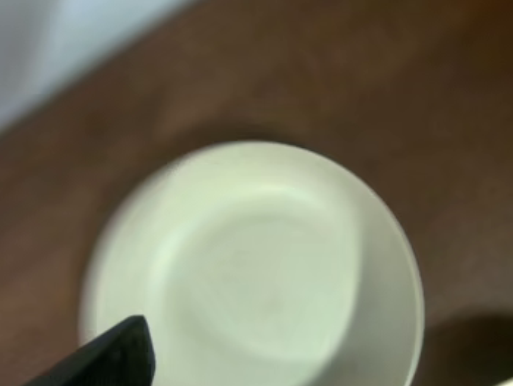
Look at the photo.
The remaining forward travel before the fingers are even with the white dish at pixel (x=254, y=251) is 20.0 centimetres.
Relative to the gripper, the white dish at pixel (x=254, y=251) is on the left.
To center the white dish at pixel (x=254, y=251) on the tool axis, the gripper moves 5.1 centimetres to the left and 11.5 centimetres down.
